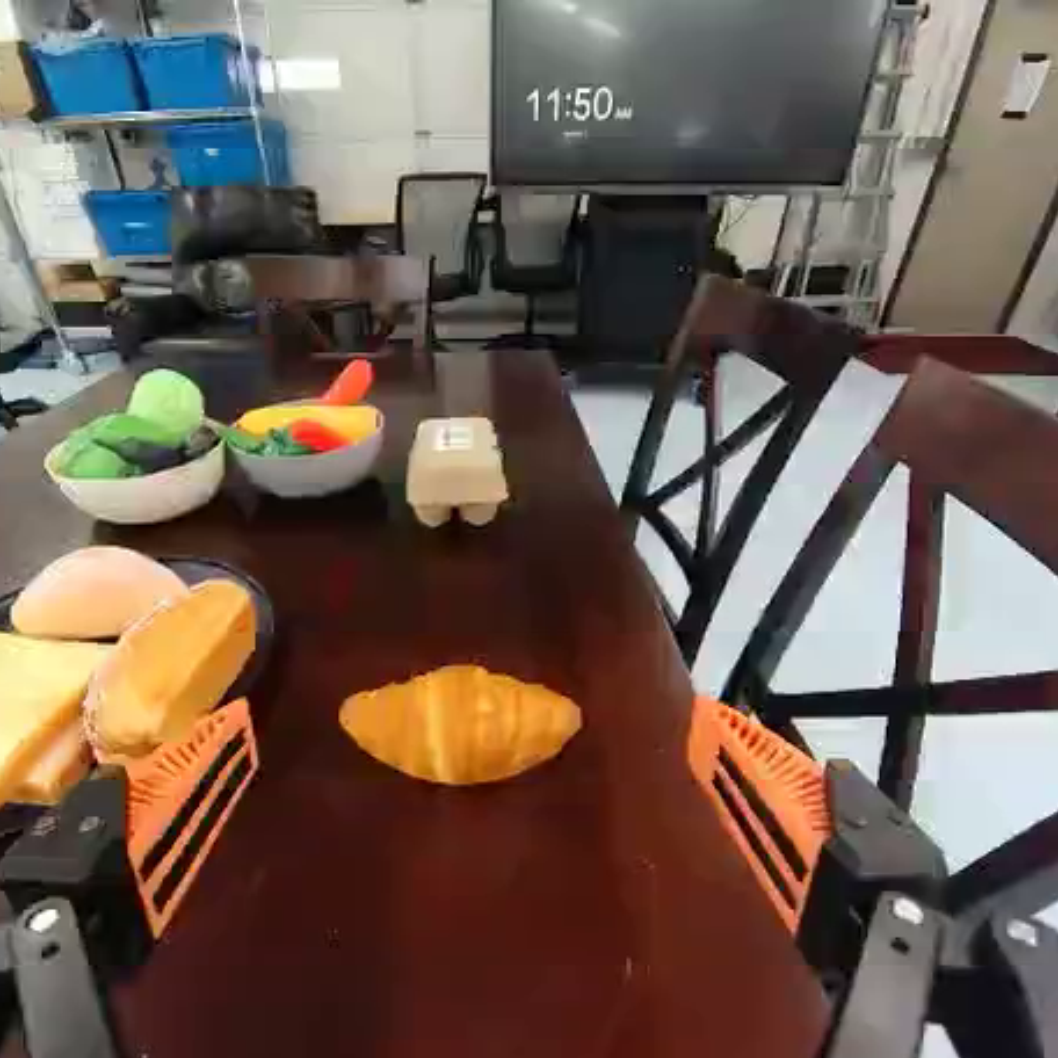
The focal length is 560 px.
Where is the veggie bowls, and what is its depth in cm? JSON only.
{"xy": [142, 493], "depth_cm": 52.0}
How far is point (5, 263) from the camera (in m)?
3.639
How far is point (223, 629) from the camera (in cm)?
36.1
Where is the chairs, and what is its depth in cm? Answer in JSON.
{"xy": [1049, 493], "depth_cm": 37.5}
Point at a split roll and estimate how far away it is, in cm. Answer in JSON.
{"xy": [172, 669], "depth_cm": 32.7}
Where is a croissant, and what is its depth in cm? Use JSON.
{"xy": [460, 727], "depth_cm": 31.1}
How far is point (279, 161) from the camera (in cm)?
294.1
